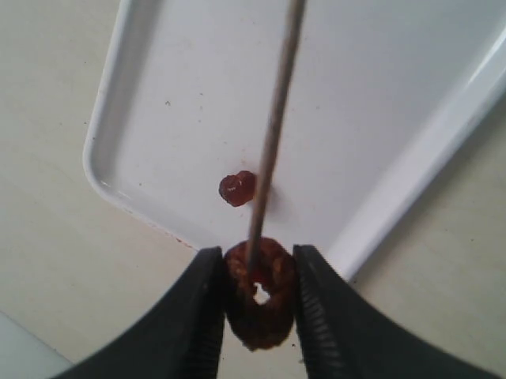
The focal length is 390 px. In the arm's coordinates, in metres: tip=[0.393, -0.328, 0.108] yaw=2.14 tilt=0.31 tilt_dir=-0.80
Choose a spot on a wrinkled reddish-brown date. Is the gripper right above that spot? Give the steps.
Wrinkled reddish-brown date: pixel (262, 327)
Where the gripper would land: (257, 275)
Offset right in the picture ≈ 0.007 m
Offset up in the picture ≈ -0.001 m
Picture right, in the arm's axes = (cos(yaw), sin(yaw)) = (cos(2.14), sin(2.14)) = (-0.539, 0.842)
Picture up, in the arm's axes = (-sin(yaw), cos(yaw)) = (-0.842, -0.539)
Move = offset right × picture right + offset up × picture up = 0.007 × (-0.539, 0.842) + (-0.001) × (-0.842, -0.539) = (-0.003, 0.006) m
Target = tip + move = (0.393, -0.328) + (-0.003, 0.006) = (0.390, -0.322) m
Distance to move = √((-0.003)² + 0.006²) = 0.007 m
Lined up (within 0.02 m)? 0.007 < 0.02, so yes
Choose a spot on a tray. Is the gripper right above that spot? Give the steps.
Tray: pixel (398, 78)
Where the gripper would land: (257, 275)
Offset right in the picture ≈ 0.037 m
Offset up in the picture ≈ 0.041 m
Picture right, in the arm's axes = (cos(yaw), sin(yaw)) = (cos(2.14), sin(2.14)) = (-0.539, 0.842)
Picture up, in the arm's axes = (-sin(yaw), cos(yaw)) = (-0.842, -0.539)
Move = offset right × picture right + offset up × picture up = 0.037 × (-0.539, 0.842) + 0.041 × (-0.842, -0.539) = (-0.054, 0.009) m
Target = tip + move = (0.393, -0.328) + (-0.054, 0.009) = (0.339, -0.319) m
Distance to move = √((-0.054)² + 0.009²) = 0.055 m
Lined up (within 0.02 m)? 0.055 ≥ 0.02, so no
